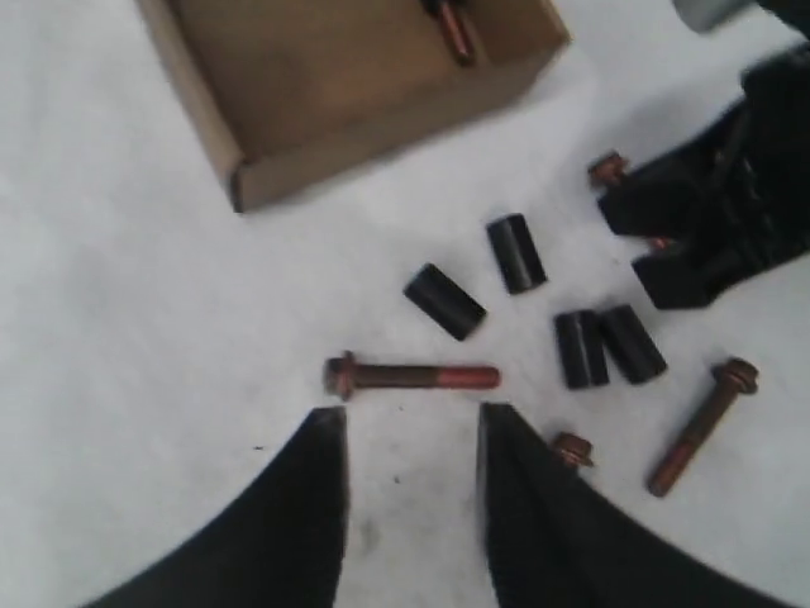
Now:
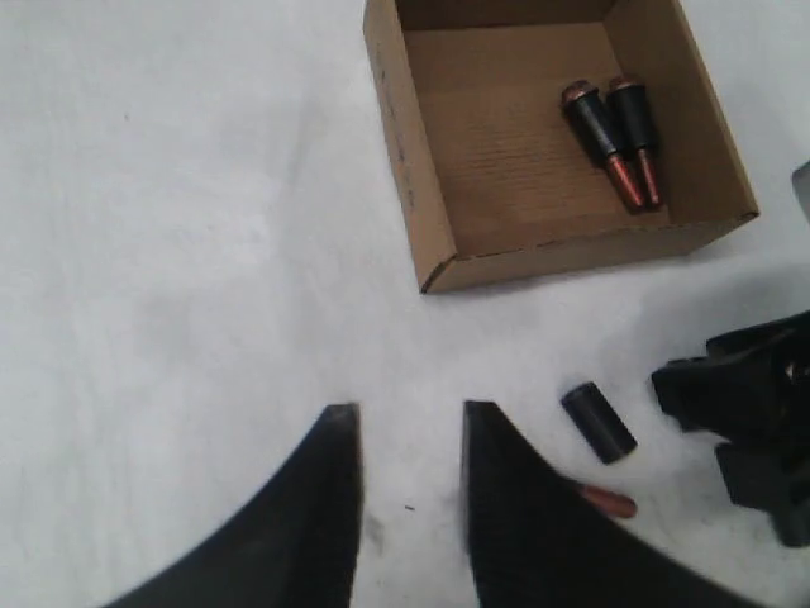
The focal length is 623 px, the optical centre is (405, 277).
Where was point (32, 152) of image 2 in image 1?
out of view
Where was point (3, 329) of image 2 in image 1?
out of view
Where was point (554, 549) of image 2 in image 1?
on the gripper
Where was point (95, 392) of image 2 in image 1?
out of view
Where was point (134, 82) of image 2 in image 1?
out of view
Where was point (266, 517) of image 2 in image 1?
on the gripper
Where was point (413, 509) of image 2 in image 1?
hidden
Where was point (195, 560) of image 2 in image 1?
on the gripper
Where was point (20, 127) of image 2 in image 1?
out of view
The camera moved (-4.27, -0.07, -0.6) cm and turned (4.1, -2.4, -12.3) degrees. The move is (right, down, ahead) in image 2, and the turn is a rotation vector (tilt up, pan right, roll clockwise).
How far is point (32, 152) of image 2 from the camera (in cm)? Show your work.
In image 1: out of view, so can't triangulate
Estimated depth ≈ 27.7 cm
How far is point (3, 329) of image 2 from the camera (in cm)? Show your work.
In image 1: out of view, so can't triangulate
Estimated depth ≈ 25.1 cm
